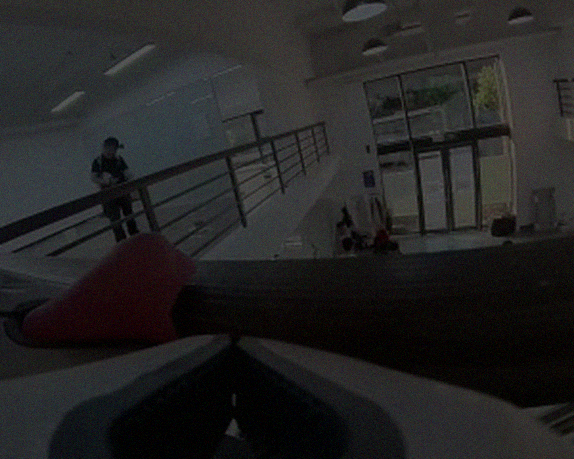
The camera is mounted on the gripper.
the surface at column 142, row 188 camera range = 5.8 ft
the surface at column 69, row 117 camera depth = 17.5 ft
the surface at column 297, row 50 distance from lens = 17.5 ft
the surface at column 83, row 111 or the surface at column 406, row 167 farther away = the surface at column 406, row 167
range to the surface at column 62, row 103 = 15.1 ft
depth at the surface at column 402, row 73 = 20.8 ft
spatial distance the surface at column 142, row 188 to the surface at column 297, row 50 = 16.7 ft
